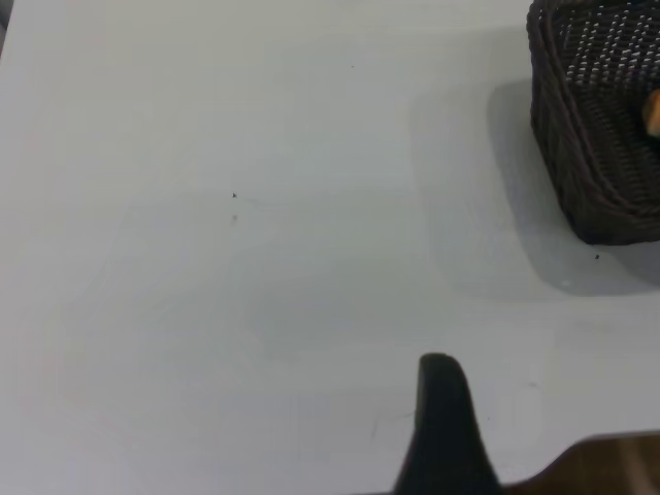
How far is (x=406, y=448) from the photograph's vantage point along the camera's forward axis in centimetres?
9.3

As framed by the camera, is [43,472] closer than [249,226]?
Yes

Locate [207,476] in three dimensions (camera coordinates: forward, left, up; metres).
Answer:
(0.402, 0.082, -0.140)

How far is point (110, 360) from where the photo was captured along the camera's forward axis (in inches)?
17.33

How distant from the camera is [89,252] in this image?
18.95 inches

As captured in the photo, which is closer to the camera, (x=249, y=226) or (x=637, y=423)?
(x=637, y=423)

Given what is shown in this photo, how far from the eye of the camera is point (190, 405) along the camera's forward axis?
1.390 ft

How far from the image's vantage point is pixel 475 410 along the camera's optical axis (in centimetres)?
41.8

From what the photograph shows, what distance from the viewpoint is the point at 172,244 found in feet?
1.581

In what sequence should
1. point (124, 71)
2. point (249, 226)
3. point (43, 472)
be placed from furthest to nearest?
1. point (124, 71)
2. point (249, 226)
3. point (43, 472)

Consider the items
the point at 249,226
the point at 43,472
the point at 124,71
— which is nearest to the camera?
the point at 43,472

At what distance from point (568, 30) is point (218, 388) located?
14.36 inches

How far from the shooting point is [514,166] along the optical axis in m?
0.508

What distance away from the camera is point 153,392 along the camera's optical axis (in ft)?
1.407

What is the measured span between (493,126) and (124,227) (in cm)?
30.9

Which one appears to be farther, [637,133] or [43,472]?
[637,133]

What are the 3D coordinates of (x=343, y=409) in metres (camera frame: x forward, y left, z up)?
(0.419, -0.005, -0.103)

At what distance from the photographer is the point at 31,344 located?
44.8 centimetres

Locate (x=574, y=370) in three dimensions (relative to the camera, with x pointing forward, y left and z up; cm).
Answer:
(42.9, -16.0, -7.8)

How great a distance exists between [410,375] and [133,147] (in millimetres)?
463

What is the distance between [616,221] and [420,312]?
0.141m

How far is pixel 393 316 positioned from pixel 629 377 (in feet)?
0.530

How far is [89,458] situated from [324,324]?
0.575ft
